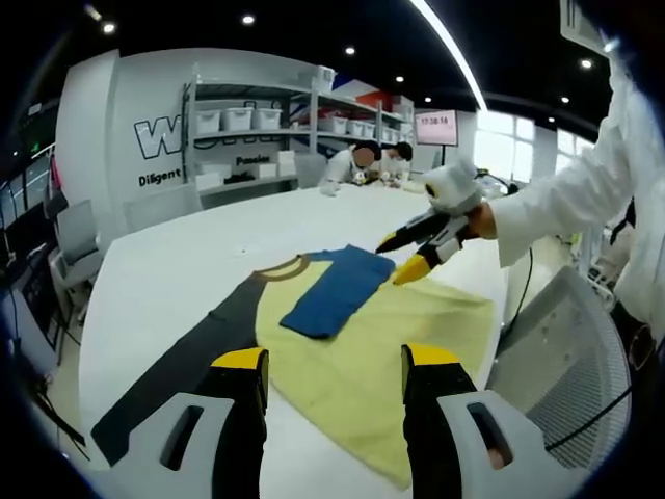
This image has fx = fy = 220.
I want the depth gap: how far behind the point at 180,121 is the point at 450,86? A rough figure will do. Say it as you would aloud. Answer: One hundred seventy-nine centimetres.
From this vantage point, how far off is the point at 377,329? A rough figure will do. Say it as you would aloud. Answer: Thirty-two centimetres.
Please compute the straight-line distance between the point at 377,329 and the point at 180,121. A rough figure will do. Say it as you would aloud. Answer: Two hundred seventy-eight centimetres.
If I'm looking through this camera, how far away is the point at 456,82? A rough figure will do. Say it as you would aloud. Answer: Three hundred twenty-one centimetres.
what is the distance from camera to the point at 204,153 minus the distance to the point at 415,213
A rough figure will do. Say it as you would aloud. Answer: One hundred sixteen centimetres.
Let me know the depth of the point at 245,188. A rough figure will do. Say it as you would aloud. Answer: Two hundred forty-eight centimetres.
